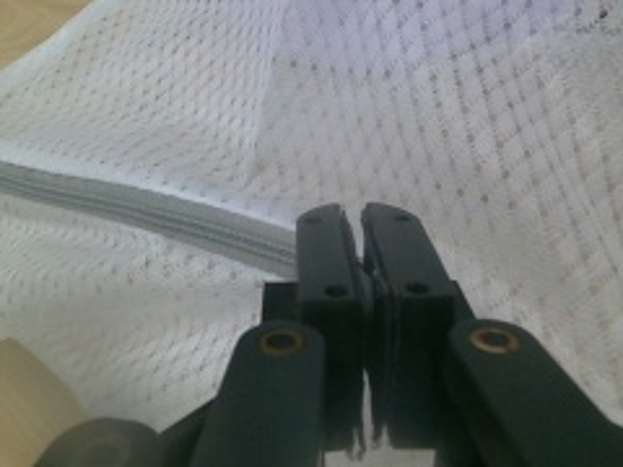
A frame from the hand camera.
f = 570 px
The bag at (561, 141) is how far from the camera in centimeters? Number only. 15.1
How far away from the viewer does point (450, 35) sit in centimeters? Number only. 16.9
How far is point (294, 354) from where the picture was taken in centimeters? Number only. 6.7
